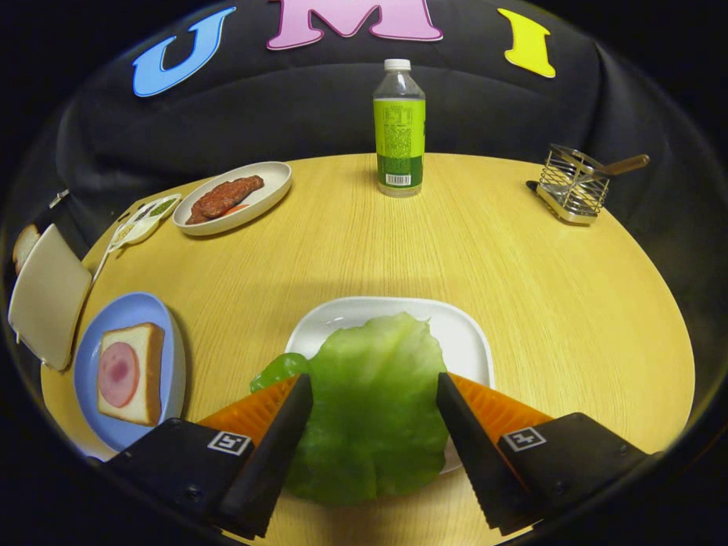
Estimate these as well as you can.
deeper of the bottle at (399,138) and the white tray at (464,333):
the bottle
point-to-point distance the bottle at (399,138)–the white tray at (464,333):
24.1 cm
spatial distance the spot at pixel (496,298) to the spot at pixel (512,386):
8.7 cm
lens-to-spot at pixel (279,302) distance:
21.3 cm
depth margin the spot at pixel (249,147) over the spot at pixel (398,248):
23.4 cm
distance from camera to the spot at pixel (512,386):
13.4 cm
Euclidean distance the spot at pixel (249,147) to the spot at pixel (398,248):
48.8 cm
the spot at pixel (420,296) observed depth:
20.5 cm
